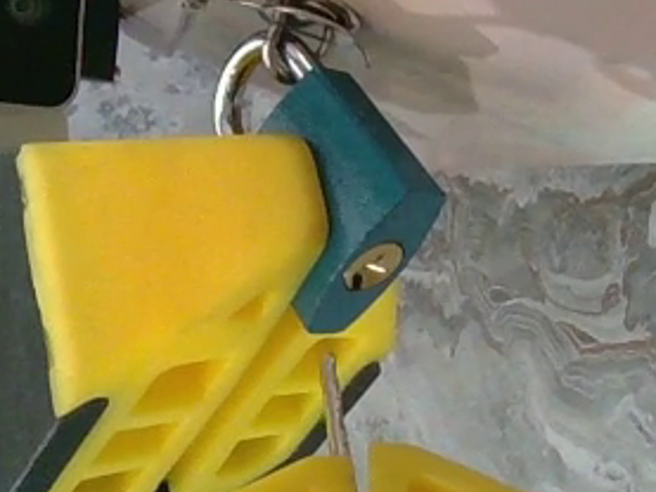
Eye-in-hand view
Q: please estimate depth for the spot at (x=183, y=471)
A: The spot at (x=183, y=471) sits about 5 inches away.
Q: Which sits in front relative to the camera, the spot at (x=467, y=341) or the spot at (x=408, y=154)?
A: The spot at (x=408, y=154) is nearer the lens.
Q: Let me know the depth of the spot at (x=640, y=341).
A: The depth is 10 inches.
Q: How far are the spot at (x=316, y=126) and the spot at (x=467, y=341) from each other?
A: Looks like 9 inches.
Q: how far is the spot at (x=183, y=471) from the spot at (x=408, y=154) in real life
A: Roughly 2 inches.
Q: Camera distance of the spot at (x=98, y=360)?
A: Roughly 4 inches.
